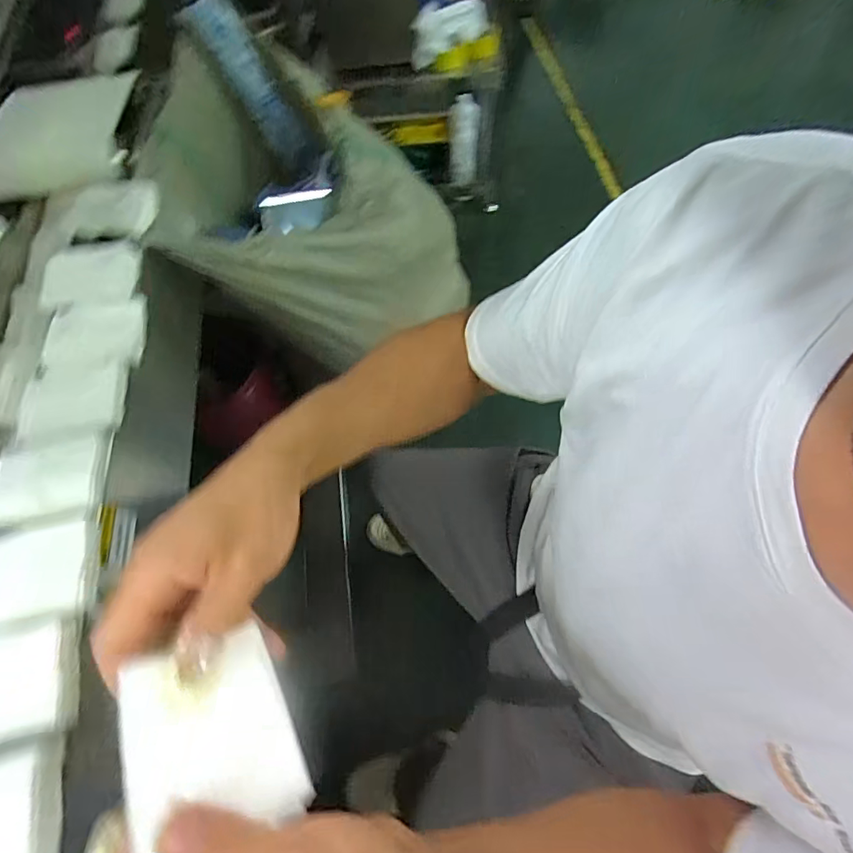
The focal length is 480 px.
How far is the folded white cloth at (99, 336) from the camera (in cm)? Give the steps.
Endpoints: (46, 334), (146, 329)
True size ≈ 10.9 cm
Size in the image = √((146 - 46)² + (334 - 329)²) = 100 px
Distance = focal length × true size / size in the image = 480 × 10.9 / 100 = 52.3 cm
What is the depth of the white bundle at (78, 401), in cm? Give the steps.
Endpoints: (18, 408), (126, 392)
True size ≈ 11.1 cm
Size in the image = √((126 - 18)² + (408 - 392)²) = 109 px
Distance = focal length × true size / size in the image = 480 × 11.1 / 109 = 48.9 cm
